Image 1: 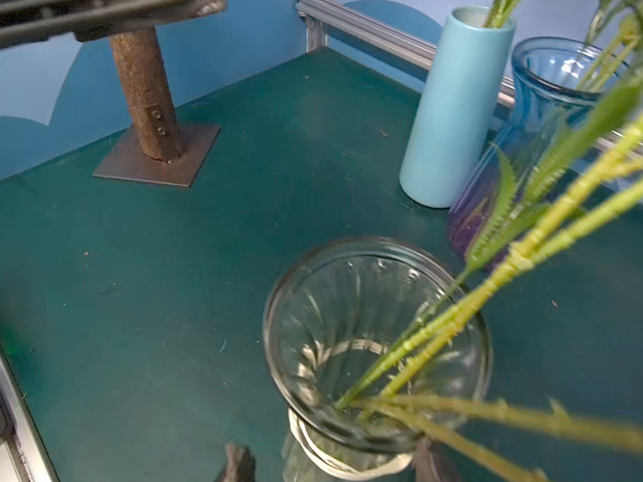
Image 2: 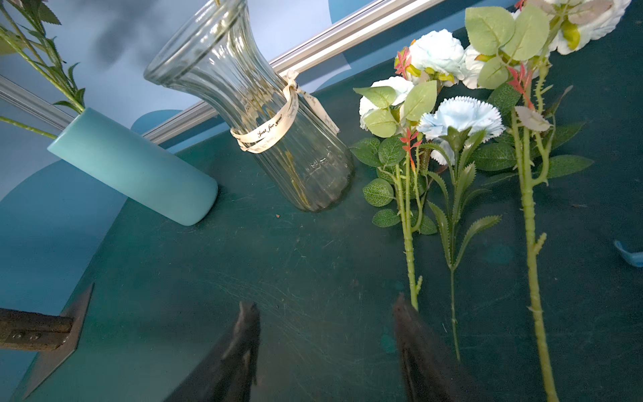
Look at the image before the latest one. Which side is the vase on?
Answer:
Right
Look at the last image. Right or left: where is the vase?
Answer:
Left
